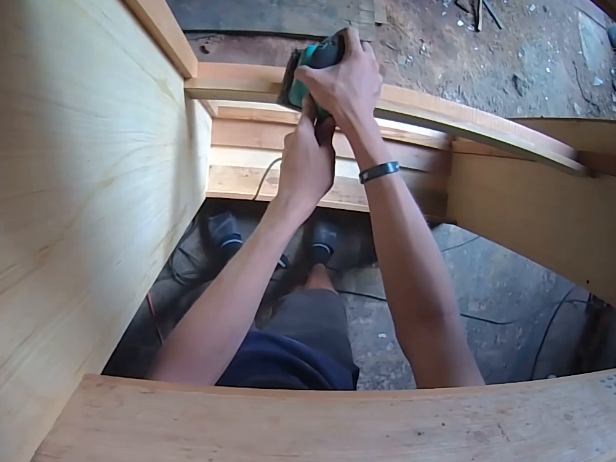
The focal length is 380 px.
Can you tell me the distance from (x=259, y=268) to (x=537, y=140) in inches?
26.41

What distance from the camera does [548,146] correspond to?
0.695 meters

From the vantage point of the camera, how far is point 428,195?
1441 mm

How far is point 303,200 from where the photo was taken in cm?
43.2

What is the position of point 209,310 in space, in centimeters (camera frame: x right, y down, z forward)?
(-10.0, 8.1, 37.0)

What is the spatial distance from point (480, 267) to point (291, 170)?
1398mm

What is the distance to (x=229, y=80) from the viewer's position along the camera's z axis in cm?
55.9

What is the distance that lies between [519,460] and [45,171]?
0.969ft

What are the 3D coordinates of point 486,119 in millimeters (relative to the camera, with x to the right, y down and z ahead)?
(374, -228, 687)

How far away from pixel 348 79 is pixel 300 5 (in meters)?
1.083

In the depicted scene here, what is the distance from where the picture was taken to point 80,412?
0.156 meters

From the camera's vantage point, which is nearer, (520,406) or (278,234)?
(520,406)

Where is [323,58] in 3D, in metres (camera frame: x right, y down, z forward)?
(0.032, -0.222, 0.455)

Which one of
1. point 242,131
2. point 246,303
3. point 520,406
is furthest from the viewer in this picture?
point 242,131

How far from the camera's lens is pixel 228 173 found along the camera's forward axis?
1272 millimetres

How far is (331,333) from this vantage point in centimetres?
74.4

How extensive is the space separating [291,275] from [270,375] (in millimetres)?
896

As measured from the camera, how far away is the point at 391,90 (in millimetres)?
642

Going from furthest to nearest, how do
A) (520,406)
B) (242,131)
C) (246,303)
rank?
(242,131) > (246,303) > (520,406)

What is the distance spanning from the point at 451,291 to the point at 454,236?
1243mm

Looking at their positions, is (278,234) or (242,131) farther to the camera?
(242,131)

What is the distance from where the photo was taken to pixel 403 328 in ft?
1.213
